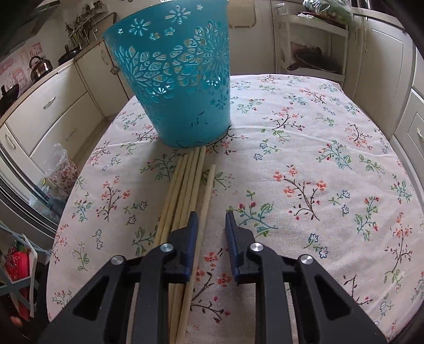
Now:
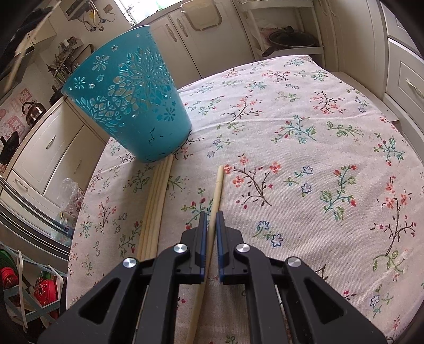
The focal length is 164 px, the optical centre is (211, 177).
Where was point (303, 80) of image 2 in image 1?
[337, 107]
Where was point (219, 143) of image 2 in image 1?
[266, 148]
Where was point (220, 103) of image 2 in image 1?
[260, 105]
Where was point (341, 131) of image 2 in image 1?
[369, 165]
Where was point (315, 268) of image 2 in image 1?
[349, 277]
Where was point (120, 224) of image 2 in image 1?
[135, 214]
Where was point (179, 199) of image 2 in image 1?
[223, 199]
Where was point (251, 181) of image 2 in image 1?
[301, 194]
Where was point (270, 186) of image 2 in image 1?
[318, 202]
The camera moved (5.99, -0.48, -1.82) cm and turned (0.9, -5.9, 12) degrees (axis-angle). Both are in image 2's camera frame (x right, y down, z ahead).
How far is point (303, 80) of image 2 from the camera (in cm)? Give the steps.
In image 1: (337, 107)
Lens distortion: too large to triangulate
Depth: about 19.7 cm
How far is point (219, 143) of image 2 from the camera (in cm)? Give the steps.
In image 1: (266, 148)
Lens distortion: small
Without the rotation = (266, 148) rotated by (-0.9, 5.9, -12) degrees = (278, 137)
Parallax in x = 278 - 219 = 59 px
Pixels from centre = 278 - 211 = 67 px
Depth = (focal length * move right - pixels from centre * move ahead) / parallax = (164 * 5.99 - 67 * (-1.82)) / 59 = (982.36 - (-121.94)) / 59 = 1104.3 / 59 = 18.7 cm
